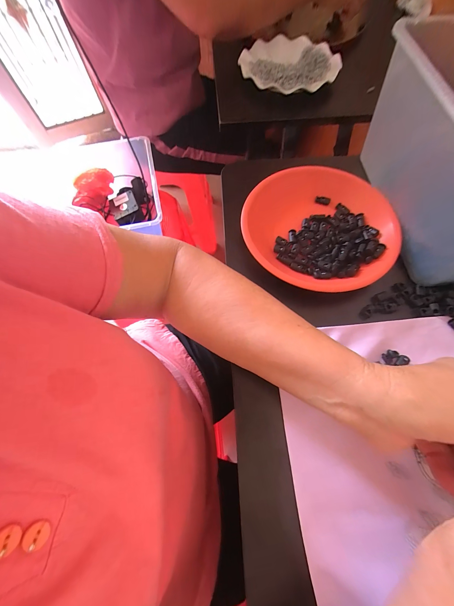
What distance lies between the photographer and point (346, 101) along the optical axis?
0.446m

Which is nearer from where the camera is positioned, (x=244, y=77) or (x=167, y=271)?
(x=167, y=271)

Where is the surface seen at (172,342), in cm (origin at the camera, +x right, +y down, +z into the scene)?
(-9.8, 7.1, 43.0)

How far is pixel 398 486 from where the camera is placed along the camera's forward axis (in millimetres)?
218

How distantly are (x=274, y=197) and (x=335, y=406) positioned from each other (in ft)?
0.896

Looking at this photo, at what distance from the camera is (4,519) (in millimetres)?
120

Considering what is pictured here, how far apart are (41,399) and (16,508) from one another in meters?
0.053

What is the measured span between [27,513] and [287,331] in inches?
7.61

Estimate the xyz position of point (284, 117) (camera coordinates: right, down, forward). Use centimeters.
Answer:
(10.3, -33.3, 42.9)

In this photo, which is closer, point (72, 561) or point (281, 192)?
point (72, 561)

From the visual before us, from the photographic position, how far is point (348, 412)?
0.177 metres

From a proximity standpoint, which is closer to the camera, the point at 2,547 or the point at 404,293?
the point at 2,547

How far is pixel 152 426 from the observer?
0.188 m

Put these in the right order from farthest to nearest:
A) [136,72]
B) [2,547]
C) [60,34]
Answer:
[60,34] > [136,72] > [2,547]

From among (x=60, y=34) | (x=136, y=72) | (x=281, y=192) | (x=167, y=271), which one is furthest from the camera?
(x=60, y=34)

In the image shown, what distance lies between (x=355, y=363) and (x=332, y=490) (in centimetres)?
12.8

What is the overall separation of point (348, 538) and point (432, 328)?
22.5 cm

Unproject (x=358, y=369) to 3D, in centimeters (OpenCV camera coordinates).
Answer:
(9.7, 4.9, 17.6)

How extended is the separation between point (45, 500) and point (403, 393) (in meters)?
0.226

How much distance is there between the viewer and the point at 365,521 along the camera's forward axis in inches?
8.06

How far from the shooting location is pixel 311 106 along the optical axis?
0.429m

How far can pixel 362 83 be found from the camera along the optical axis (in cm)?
44.2

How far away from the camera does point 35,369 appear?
0.138m
